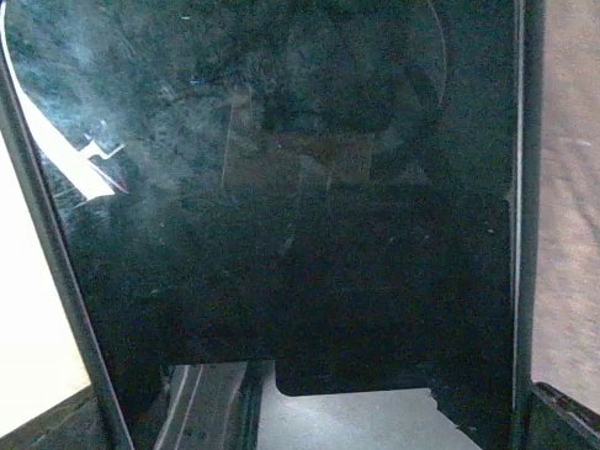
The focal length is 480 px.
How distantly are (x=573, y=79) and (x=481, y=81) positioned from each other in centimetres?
1.6

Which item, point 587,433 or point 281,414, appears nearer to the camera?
point 587,433

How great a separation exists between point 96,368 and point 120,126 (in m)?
0.045

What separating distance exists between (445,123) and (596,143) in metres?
0.028

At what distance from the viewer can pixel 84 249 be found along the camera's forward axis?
8.3 centimetres

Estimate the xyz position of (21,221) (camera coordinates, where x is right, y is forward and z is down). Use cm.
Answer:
(-4.8, 8.4, -0.1)

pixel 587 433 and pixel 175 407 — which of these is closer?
pixel 587 433

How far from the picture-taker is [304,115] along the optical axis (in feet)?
0.255

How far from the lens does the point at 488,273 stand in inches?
3.41

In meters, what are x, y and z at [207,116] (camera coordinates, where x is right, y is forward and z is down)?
(-0.015, 0.077, -0.017)

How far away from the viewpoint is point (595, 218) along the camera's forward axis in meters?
0.086

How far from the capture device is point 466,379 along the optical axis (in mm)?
92

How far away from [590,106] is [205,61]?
0.210 ft

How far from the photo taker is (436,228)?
0.084 meters

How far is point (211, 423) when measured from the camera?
94 mm

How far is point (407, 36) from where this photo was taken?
0.075m

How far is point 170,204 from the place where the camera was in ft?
0.266

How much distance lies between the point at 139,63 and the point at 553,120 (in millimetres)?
68

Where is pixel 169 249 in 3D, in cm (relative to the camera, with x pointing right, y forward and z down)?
(-2.2, 8.3, 0.4)
